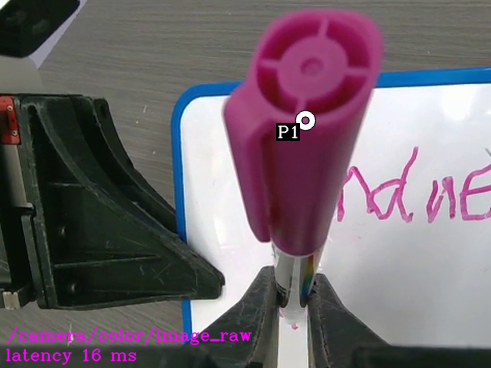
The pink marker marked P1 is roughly sixteen millimetres across.
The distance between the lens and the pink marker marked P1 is forty-five millimetres.
